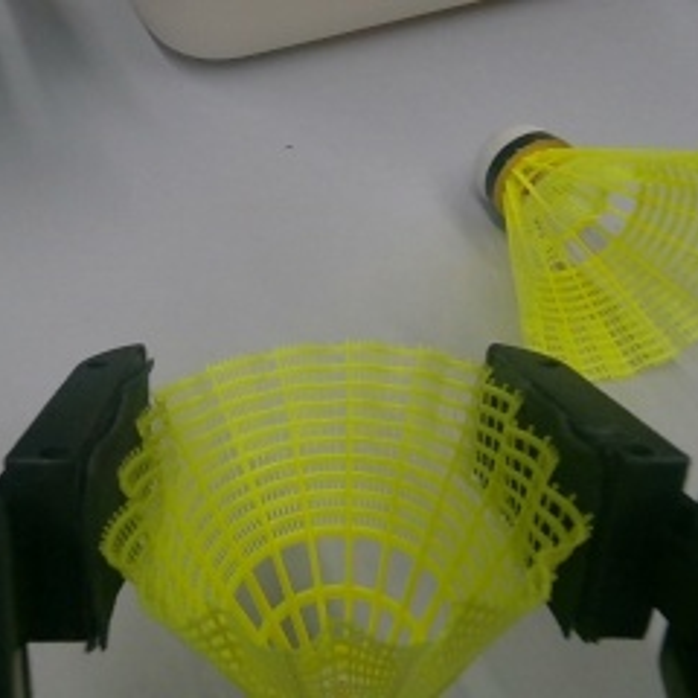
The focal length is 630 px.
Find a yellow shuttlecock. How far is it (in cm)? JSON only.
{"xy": [612, 286], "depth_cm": 18.0}
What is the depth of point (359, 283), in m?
0.19
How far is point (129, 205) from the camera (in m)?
0.21
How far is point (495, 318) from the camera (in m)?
0.18
